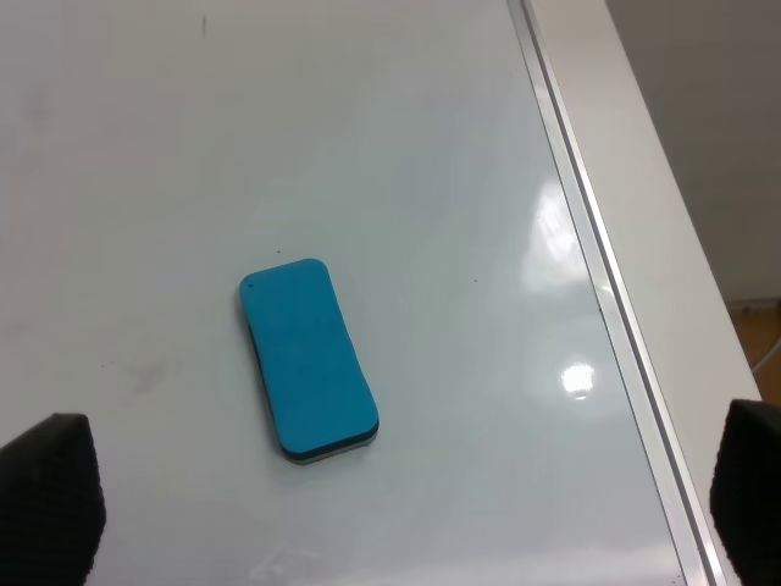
Question: Does the board located at (427, 147) appear on the left or right relative to the tool tip?
Answer: right

Question: Moving forward 20 centimeters along where it's aimed, does the hand stay short of the board located at (427, 147)? (Y/N)
Answer: Y

